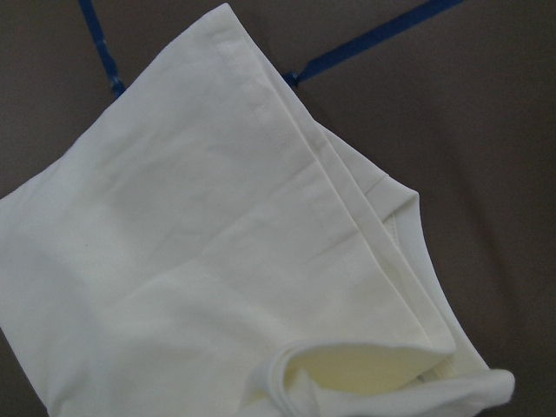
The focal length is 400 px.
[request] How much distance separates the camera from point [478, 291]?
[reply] 24.6cm
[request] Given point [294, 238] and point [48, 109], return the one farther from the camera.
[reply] point [48, 109]
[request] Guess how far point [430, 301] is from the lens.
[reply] 25.0cm
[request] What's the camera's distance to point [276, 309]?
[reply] 26.8cm
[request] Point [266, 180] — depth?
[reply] 26.9cm
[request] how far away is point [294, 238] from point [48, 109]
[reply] 22.5cm
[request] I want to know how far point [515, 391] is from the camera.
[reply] 24.2cm
